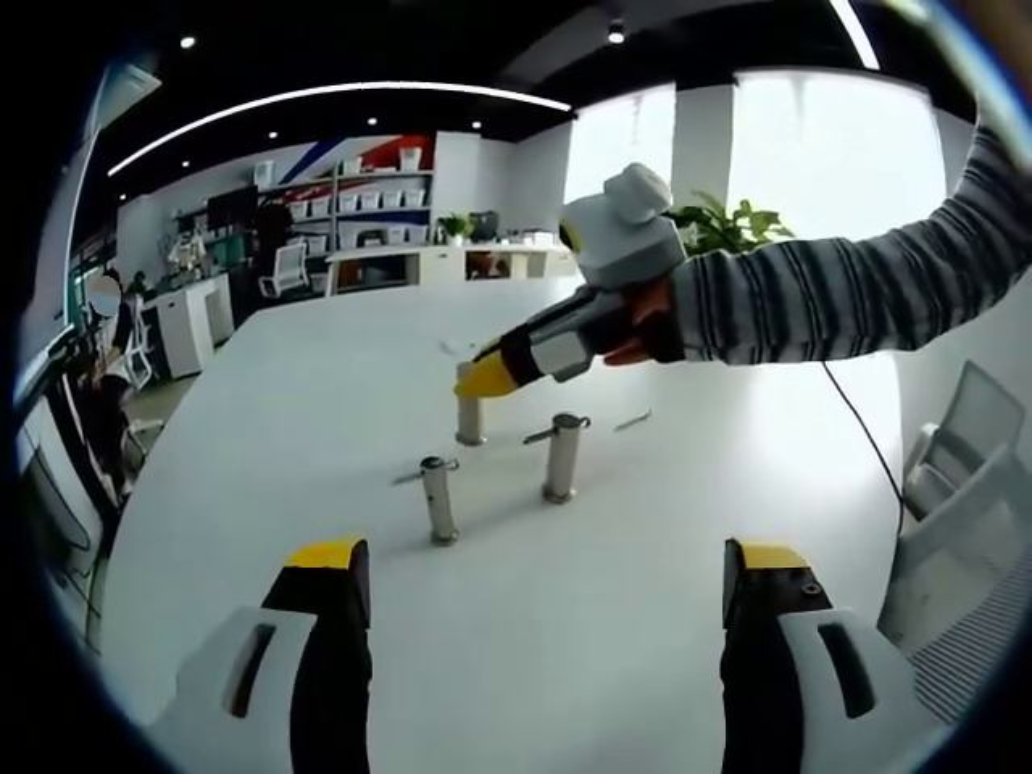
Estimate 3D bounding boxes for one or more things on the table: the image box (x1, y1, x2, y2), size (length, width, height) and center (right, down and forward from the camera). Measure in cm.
metal cylinder: [421, 456, 458, 545], [1.6, 0.9, 6.3], [-4.4, 7.0, 18.9] cm

